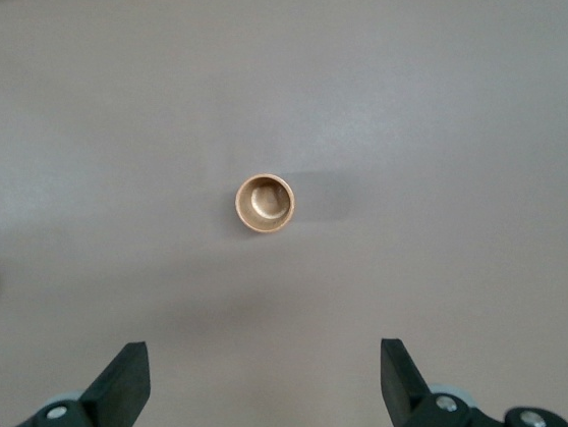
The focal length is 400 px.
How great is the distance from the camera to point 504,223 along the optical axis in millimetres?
659

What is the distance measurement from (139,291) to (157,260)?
0.065 meters

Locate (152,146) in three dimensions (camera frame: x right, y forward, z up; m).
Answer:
(-0.222, 0.666, 0.114)

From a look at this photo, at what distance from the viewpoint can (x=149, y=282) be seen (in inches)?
27.16

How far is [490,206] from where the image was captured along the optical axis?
0.657 meters

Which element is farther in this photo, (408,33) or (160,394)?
(160,394)

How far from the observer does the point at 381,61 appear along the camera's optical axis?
0.639 metres

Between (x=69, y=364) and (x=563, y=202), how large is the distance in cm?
90.4

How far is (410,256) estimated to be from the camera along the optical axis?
670 mm

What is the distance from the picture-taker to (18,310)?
2.306 feet

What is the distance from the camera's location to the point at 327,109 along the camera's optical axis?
0.650 m

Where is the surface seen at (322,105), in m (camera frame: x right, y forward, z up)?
(0.064, 0.649, 0.180)

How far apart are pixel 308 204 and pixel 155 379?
41.4cm

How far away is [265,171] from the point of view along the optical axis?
0.664m

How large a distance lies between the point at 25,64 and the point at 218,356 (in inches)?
23.43

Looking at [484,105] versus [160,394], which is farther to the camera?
[160,394]

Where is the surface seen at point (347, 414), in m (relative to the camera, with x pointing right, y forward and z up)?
(0.113, 0.703, -0.356)

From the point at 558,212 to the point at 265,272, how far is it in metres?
0.509

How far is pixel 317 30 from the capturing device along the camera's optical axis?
63.7cm

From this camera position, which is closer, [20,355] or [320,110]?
[320,110]

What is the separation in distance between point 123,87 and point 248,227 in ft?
1.036
